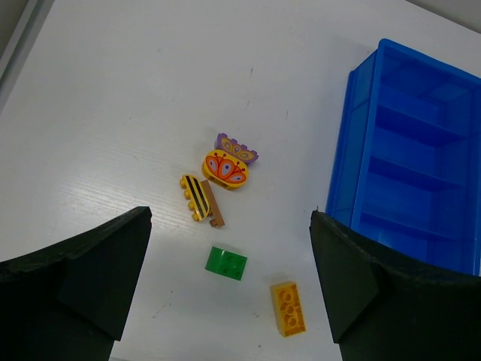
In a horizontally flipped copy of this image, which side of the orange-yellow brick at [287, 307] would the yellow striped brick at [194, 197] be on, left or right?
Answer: Right.
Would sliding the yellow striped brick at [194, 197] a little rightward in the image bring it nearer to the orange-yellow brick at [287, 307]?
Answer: Yes.
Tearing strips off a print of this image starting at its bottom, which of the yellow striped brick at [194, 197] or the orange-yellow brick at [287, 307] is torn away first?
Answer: The orange-yellow brick.
